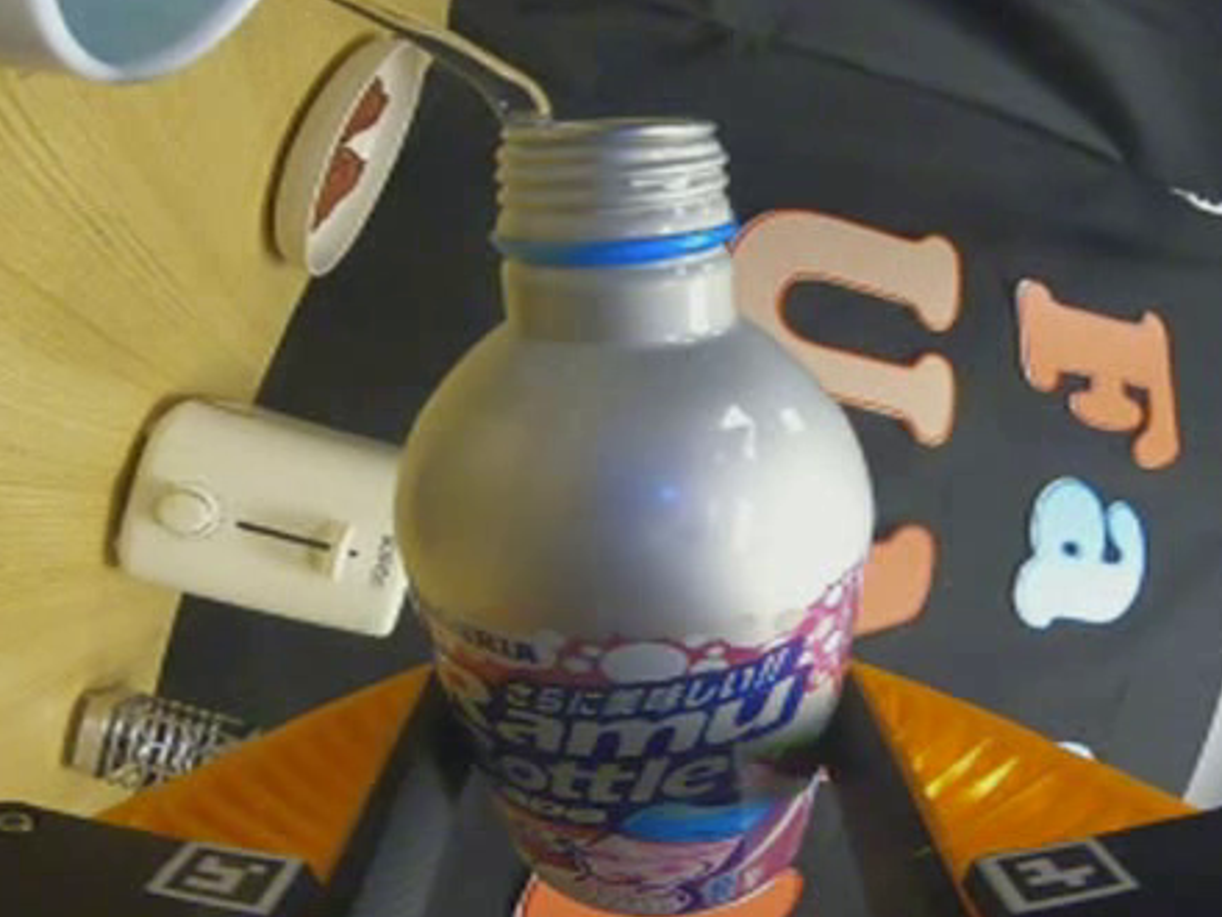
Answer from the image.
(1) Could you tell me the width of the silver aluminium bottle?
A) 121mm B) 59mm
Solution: B
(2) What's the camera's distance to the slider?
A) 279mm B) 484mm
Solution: B
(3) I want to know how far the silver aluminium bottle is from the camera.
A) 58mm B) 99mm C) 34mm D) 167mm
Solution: B
